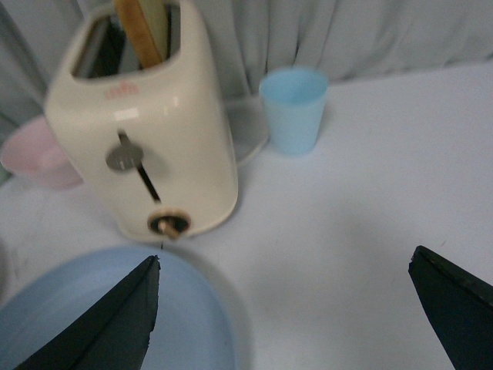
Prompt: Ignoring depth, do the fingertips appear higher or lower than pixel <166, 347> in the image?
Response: The fingertips are higher in the image.

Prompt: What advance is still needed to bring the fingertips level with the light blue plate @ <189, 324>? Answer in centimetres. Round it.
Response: The forward offset of the light blue plate @ <189, 324> from the gripper's fingertips along the tool axis is 10 centimetres.

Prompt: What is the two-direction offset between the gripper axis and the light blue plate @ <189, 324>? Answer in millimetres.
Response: To center the light blue plate @ <189, 324> on the tool axis, the gripper moves 61 millimetres to the left and 176 millimetres down.

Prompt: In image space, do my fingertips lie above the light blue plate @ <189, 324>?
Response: Yes.

